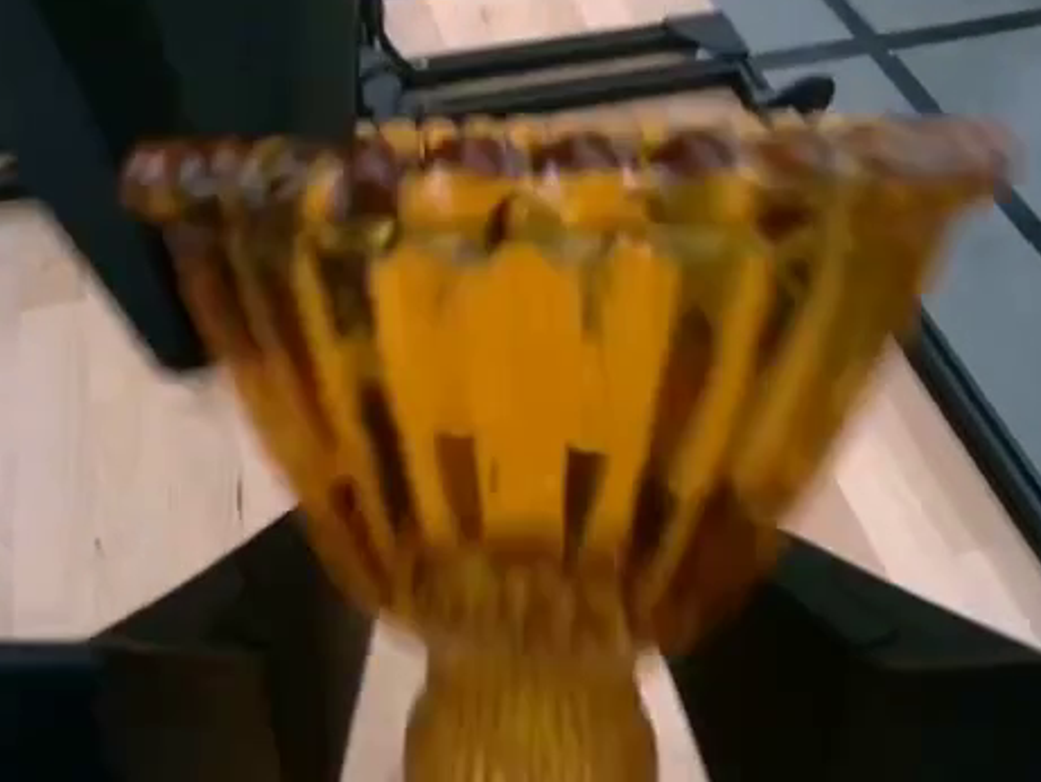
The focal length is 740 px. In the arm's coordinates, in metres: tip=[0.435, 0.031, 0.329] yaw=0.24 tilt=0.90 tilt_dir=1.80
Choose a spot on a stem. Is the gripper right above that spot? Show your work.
Stem: at (518, 692)
Going straight down, the gripper lands at: (519, 494)
Offset right in the picture ≈ -0.003 m
Offset up in the picture ≈ -0.030 m
Picture right, in the arm's axes = (cos(yaw), sin(yaw)) = (cos(0.24), sin(0.24)) = (0.971, 0.238)
Picture up, in the arm's axes = (-sin(yaw), cos(yaw)) = (-0.238, 0.971)
Move = offset right × picture right + offset up × picture up = -0.003 × (0.971, 0.238) + (-0.030) × (-0.238, 0.971) = (0.004, -0.030) m
New position = tip + move = (0.435, 0.031) + (0.004, -0.030) = (0.439, 0.001) m
Distance to move = √(0.004² + (-0.030)²) = 0.030 m
Lined up (within 0.02 m)? 0.030 ≥ 0.02, so no
